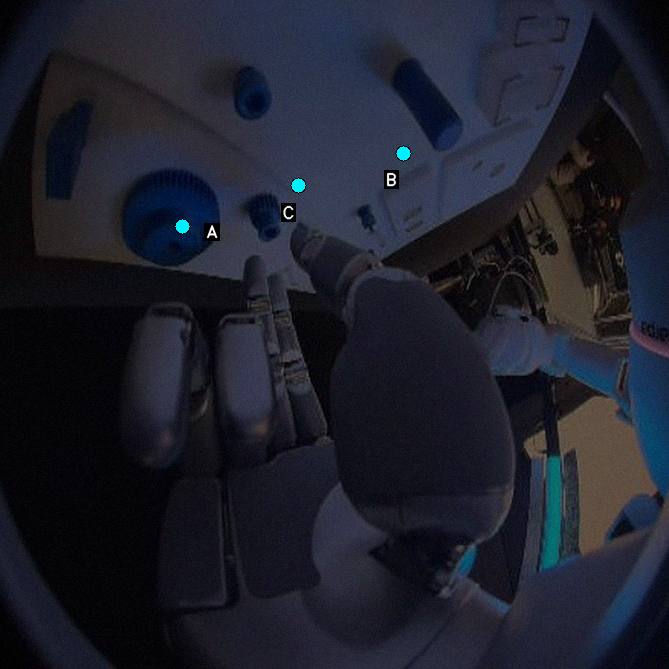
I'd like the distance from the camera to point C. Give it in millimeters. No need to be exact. 131 mm
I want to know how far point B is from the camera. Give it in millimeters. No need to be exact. 133 mm
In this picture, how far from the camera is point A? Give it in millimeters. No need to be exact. 89 mm
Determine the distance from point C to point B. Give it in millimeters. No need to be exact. 86 mm
